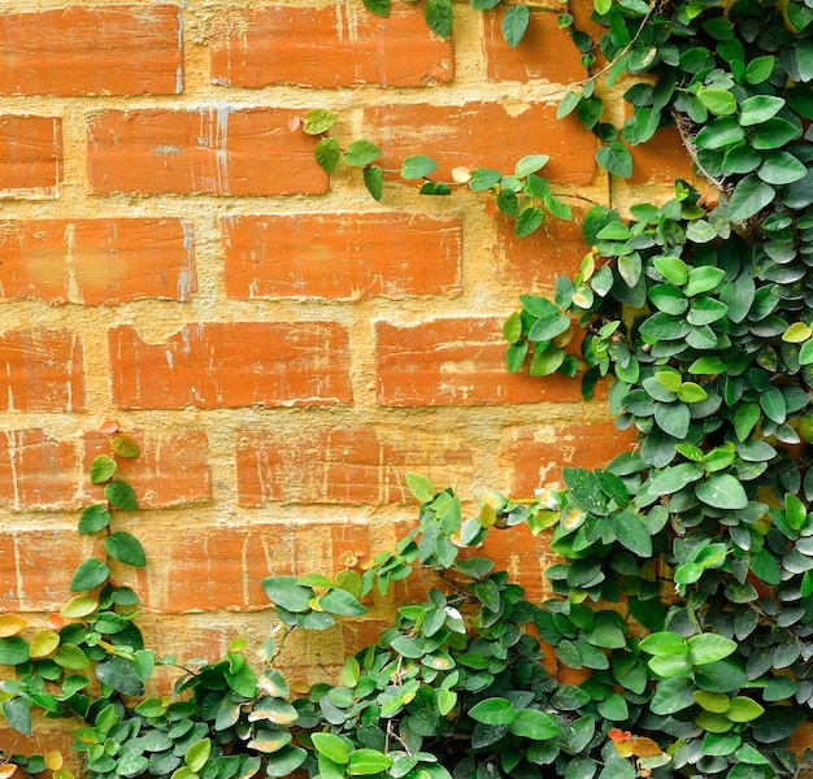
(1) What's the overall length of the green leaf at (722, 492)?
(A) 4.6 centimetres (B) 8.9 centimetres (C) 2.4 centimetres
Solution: (A) 4.6 centimetres
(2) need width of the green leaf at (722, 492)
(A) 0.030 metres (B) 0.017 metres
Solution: (A) 0.030 metres
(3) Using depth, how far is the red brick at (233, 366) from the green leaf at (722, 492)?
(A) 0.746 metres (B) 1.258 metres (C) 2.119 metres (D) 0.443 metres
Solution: (D) 0.443 metres
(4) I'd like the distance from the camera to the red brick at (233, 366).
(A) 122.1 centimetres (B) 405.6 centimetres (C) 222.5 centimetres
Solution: (A) 122.1 centimetres
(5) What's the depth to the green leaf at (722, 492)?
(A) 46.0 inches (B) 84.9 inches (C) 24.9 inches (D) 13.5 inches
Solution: (A) 46.0 inches
